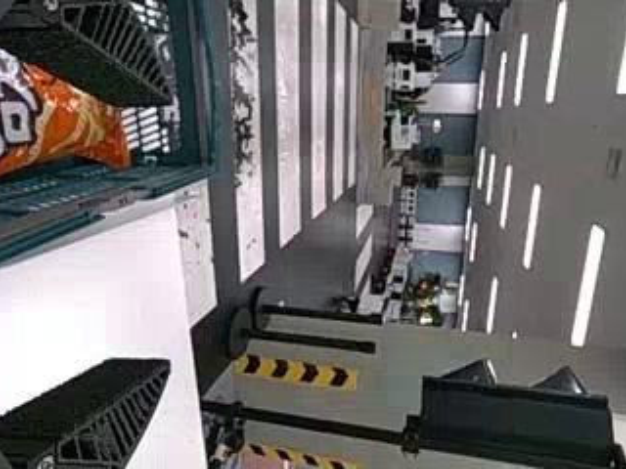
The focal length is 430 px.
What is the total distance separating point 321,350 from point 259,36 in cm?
212.7

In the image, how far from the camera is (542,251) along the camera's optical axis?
548.0 centimetres

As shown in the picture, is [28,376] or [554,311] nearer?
[28,376]

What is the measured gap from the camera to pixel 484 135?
1233.9 centimetres

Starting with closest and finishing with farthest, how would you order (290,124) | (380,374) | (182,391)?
1. (182,391)
2. (380,374)
3. (290,124)

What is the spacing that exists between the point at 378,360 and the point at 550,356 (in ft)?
3.769

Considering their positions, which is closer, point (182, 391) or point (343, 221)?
point (182, 391)

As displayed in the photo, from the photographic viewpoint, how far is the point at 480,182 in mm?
12052

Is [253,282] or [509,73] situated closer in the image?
[253,282]

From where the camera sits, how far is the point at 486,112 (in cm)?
1211.0

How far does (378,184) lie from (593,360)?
452.2 centimetres

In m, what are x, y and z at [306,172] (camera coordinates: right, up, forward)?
(-0.058, 0.580, 3.996)

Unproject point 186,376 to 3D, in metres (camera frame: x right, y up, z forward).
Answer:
(-0.218, -0.247, 0.746)

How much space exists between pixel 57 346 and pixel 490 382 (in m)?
1.774

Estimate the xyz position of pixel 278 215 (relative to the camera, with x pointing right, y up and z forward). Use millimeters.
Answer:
(-262, 146, 3344)

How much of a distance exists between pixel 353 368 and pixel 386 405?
1.023 feet

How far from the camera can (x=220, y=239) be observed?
8.035 feet

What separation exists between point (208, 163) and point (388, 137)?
8.967m

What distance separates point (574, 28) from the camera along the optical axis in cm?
485.5

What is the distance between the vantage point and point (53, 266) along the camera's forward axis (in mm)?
470

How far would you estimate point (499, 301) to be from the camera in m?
7.942

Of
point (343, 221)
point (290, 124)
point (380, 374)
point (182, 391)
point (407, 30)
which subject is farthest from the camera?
point (407, 30)

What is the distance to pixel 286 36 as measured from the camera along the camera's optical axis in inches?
125.83
